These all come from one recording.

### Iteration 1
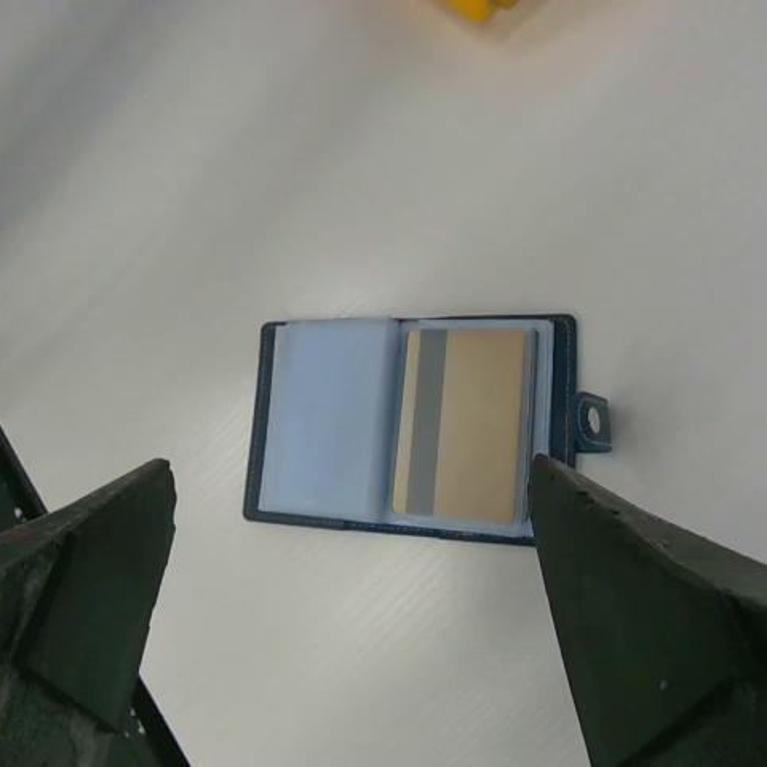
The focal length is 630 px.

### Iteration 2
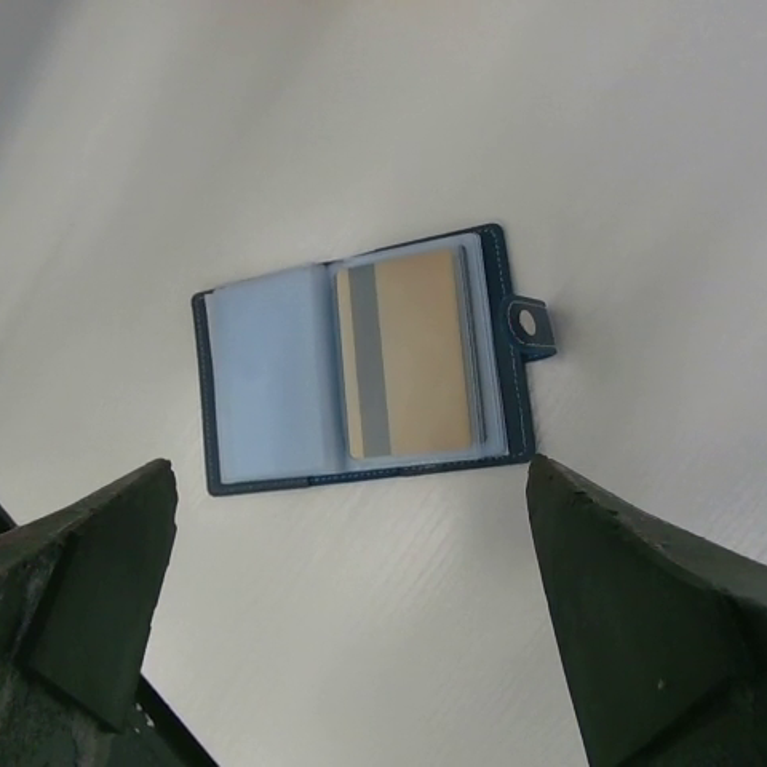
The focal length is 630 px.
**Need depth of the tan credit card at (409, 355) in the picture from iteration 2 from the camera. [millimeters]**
270 millimeters

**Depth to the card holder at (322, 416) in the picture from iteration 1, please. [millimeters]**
307 millimeters

